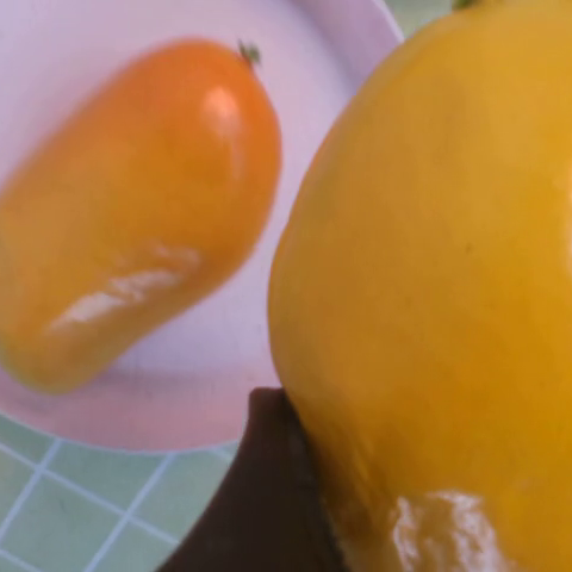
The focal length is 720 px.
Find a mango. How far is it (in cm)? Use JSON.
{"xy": [140, 207], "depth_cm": 18.7}
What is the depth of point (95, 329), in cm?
20.6
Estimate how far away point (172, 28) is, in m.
0.221
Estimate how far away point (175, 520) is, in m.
0.288
